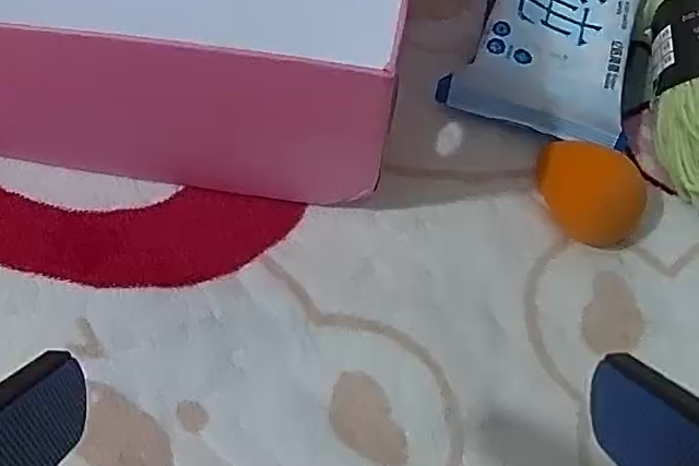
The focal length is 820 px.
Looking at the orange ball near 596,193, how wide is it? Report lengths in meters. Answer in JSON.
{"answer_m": 0.047}

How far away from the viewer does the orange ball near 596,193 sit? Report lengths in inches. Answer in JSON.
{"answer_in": 12.5}

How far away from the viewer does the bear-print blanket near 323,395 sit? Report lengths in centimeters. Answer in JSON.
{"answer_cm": 30.1}

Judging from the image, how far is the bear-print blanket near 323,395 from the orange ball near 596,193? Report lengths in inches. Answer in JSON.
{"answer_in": 5.3}

